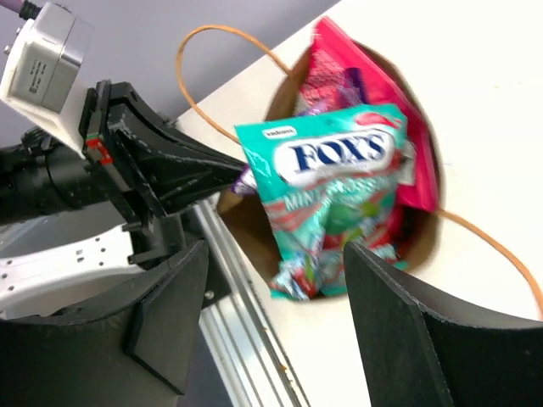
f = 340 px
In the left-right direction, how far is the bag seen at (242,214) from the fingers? 1.3 in to the left, approximately.
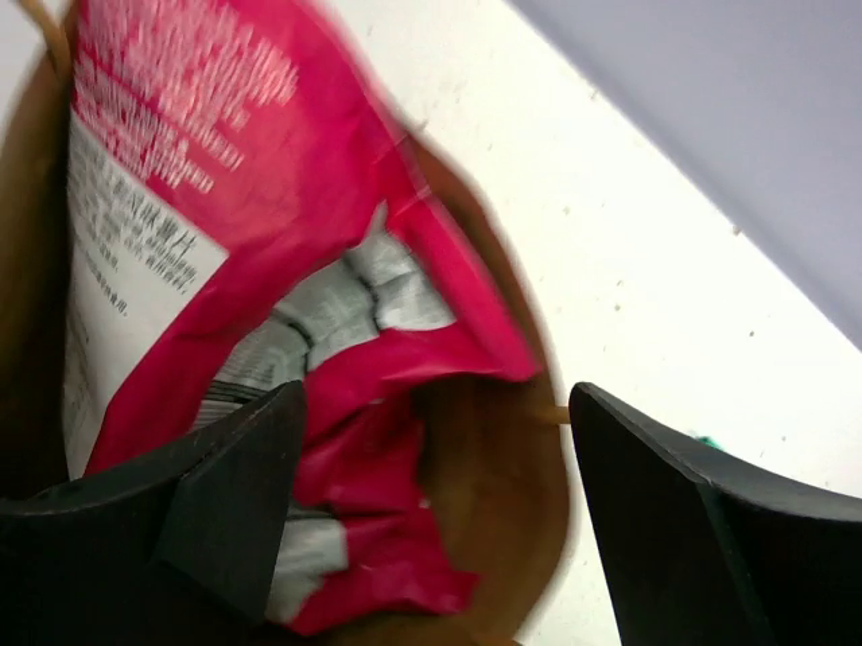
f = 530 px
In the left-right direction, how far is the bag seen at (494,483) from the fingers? 0.8 in to the right, approximately.
